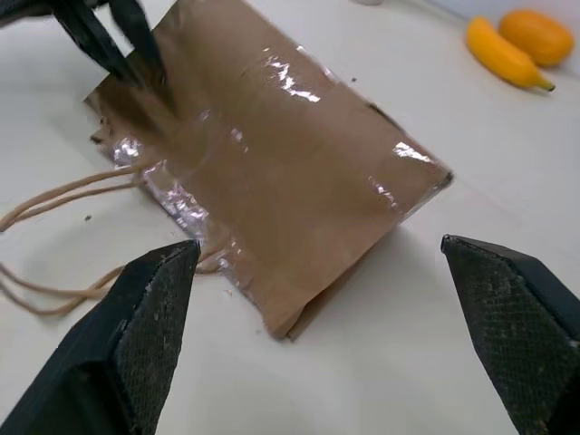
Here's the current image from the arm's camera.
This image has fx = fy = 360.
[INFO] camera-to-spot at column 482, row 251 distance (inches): 3
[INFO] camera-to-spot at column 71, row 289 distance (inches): 7
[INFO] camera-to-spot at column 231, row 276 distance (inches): 8
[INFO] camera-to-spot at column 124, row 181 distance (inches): 10
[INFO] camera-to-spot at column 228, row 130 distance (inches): 9
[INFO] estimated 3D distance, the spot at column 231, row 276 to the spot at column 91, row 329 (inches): 6
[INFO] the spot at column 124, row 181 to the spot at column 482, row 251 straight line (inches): 9
